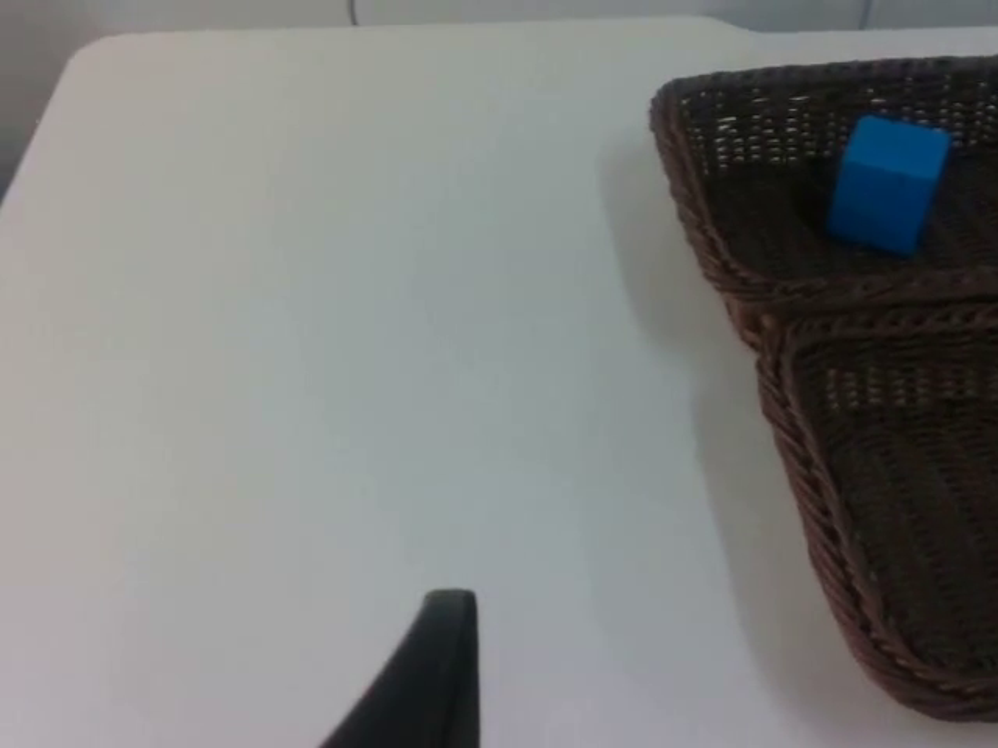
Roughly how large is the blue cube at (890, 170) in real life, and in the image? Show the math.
Physical size ≈ 6.8 cm
Edges: (869, 244), (904, 123)
Apparent size = √((904 - 869)² + (244 - 123)²) = 126 px
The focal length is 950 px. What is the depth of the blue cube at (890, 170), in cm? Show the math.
Depth = focal length · physical size / apparent size = 950 · 6.8 / 126 = 51.3 cm
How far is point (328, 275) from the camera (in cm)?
56.7
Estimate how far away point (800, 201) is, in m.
0.577
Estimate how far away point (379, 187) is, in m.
0.619
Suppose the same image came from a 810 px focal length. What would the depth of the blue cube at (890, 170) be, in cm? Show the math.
Depth = focal length · physical size / apparent size = 810 · 6.8 / 126 = 43.7 cm
